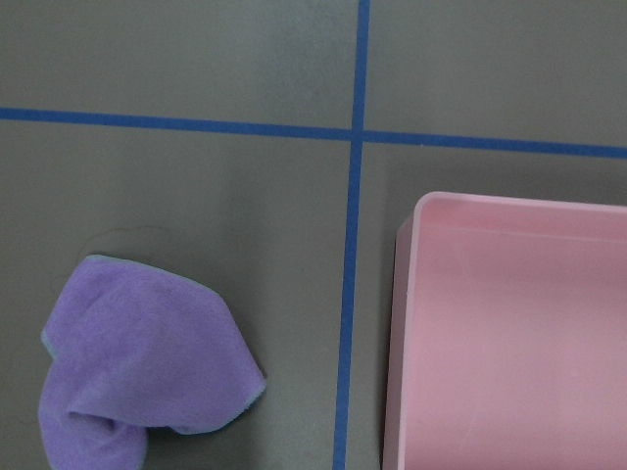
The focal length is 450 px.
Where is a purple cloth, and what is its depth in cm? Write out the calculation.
Position in the image: (147, 347)
Edges: (53, 362), (254, 362)
Size in the image = 254 − 53 = 201 px
Real size ≈ 14.4 cm
Distance from the camera = focal length × real size / size in the image = 450 × 14.4 / 201 = 32.2 cm
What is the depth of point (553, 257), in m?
0.38
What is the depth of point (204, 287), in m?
0.37
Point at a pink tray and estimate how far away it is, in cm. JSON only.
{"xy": [507, 377], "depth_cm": 37.3}
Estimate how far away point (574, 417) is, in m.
0.37
